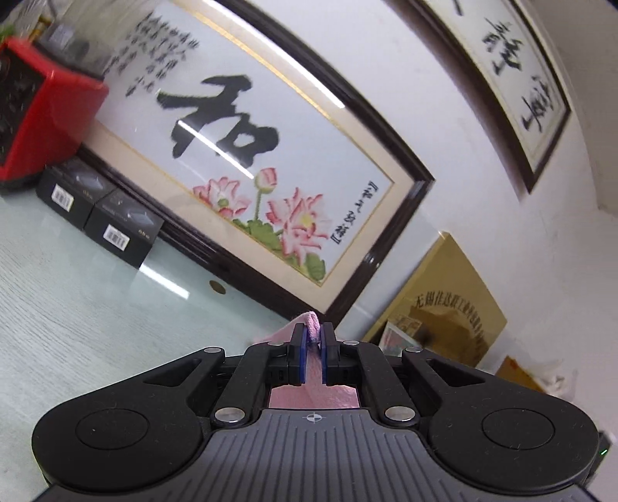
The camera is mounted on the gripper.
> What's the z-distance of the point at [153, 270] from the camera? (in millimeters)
378
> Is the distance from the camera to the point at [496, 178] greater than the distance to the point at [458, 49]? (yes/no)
yes
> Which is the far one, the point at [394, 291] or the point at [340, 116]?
point at [394, 291]
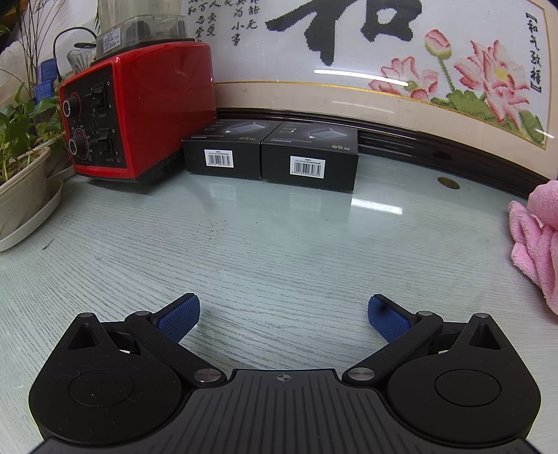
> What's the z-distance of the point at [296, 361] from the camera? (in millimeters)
133
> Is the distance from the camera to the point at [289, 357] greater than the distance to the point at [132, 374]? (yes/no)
yes
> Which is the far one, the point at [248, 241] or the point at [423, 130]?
point at [423, 130]
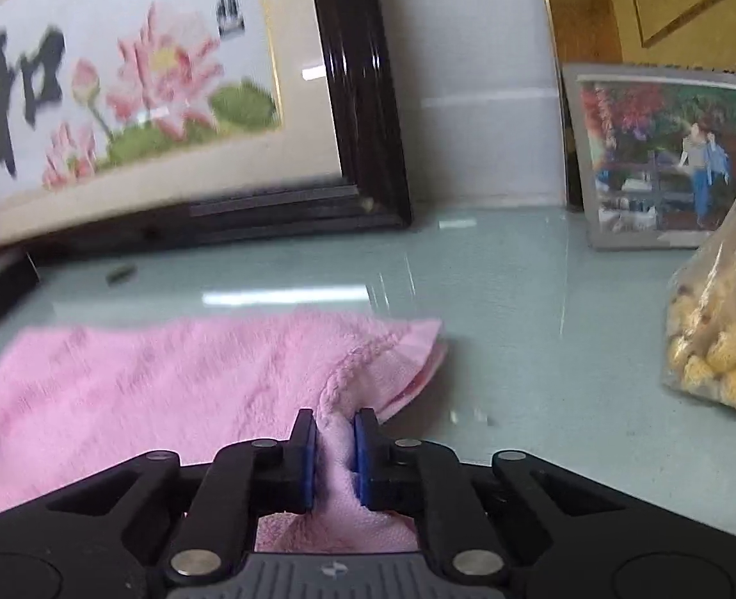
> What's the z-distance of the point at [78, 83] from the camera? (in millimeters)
404
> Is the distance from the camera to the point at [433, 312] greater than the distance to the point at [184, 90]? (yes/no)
no
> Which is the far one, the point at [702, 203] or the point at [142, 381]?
point at [702, 203]
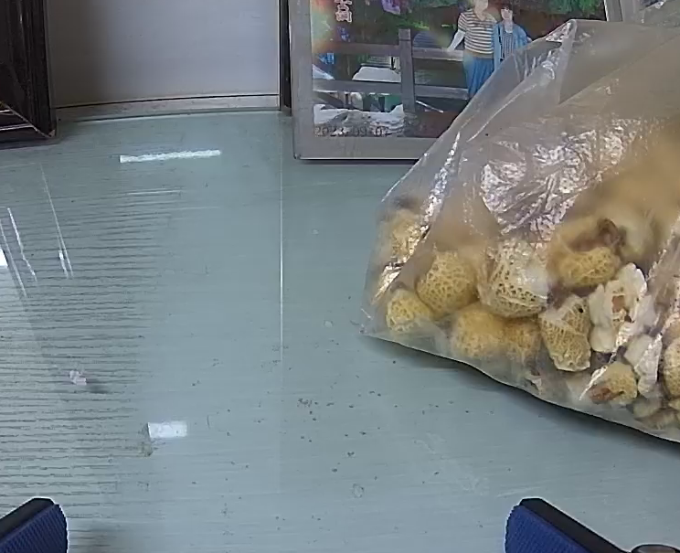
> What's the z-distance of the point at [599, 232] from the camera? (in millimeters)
174
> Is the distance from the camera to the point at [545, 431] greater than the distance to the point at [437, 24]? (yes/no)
no
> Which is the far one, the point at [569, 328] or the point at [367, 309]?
point at [367, 309]
